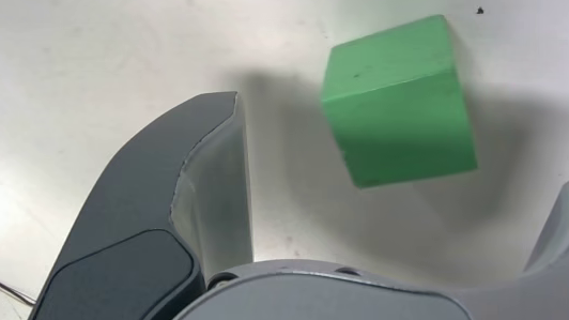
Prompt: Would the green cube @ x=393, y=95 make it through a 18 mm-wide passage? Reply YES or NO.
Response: NO

